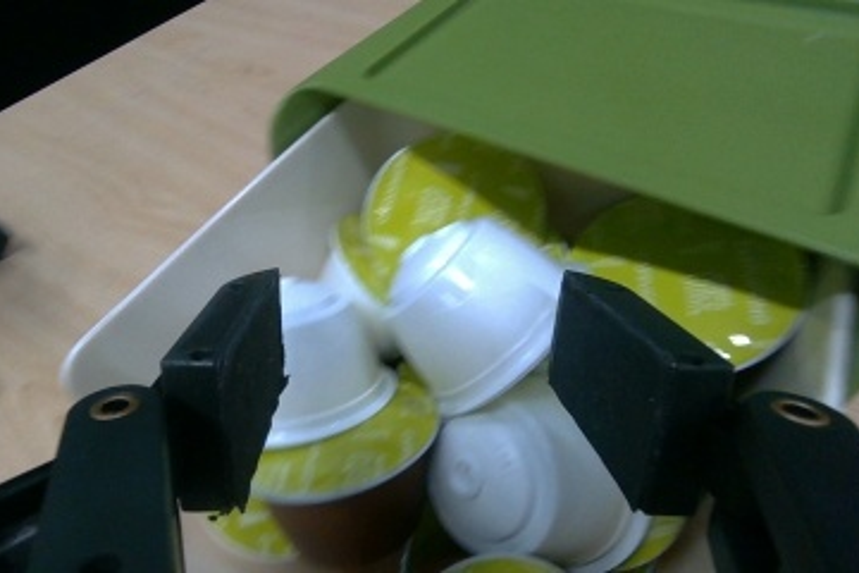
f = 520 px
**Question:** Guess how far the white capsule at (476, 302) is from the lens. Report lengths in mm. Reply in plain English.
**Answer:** The white capsule at (476, 302) appears at a camera distance of 116 mm.

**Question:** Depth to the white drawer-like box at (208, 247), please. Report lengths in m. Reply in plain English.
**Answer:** From the viewpoint of this photo, the white drawer-like box at (208, 247) is 0.14 m away.

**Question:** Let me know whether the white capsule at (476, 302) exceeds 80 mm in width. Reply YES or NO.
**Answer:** NO.

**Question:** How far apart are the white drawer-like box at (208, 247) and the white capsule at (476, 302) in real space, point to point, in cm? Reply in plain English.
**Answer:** The white drawer-like box at (208, 247) and the white capsule at (476, 302) are 7 cm apart.

